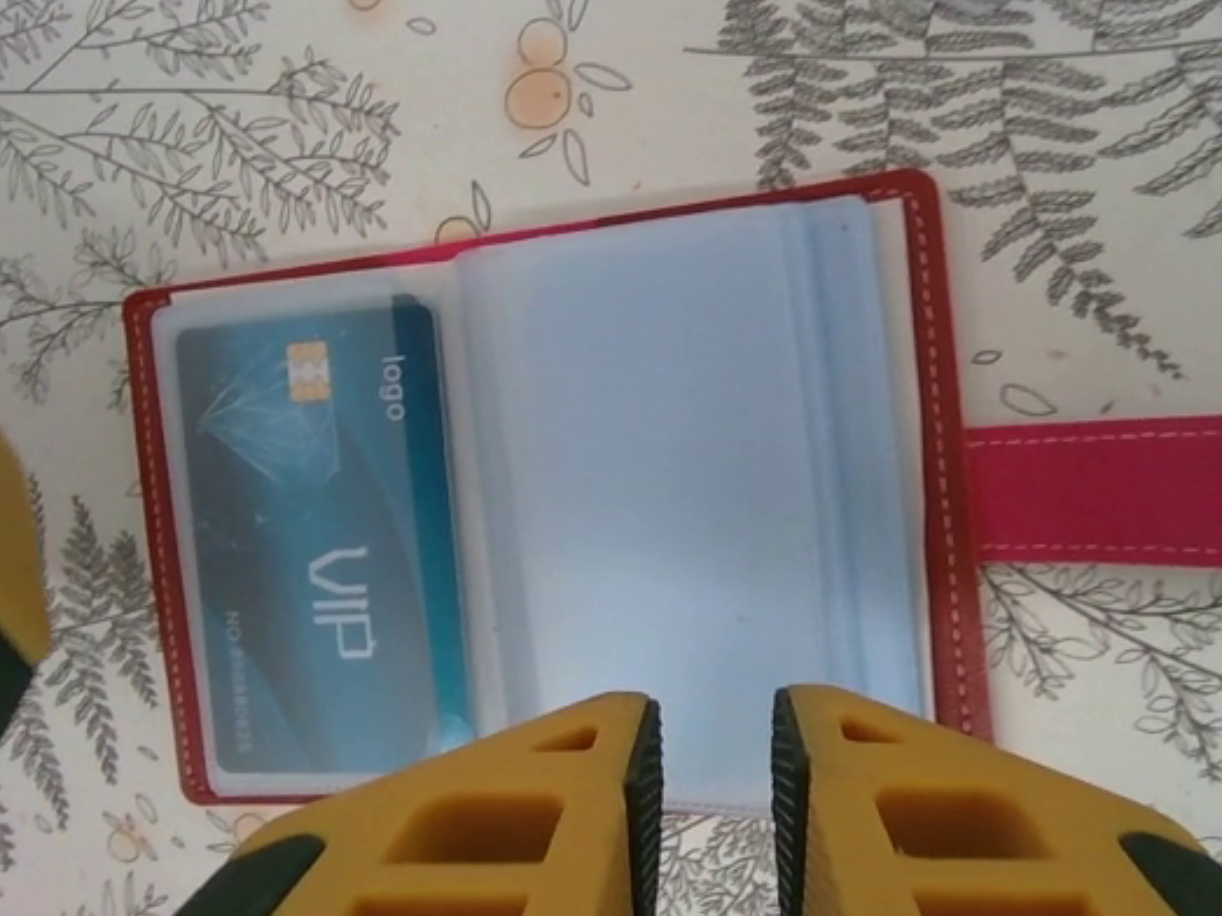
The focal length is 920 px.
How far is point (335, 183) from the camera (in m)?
0.178
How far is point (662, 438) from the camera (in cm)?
15.8
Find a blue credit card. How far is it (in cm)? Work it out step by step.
Location: (314, 414)
Edge pixels: (303, 315), (344, 772)
Apparent size = sqrt((344 - 303)**2 + (772 - 315)**2) = 459 px
True size ~ 8.7 cm
Depth = focal length * true size / apparent size = 920 * 8.7 / 459 = 17.4 cm
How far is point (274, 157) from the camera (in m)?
0.181
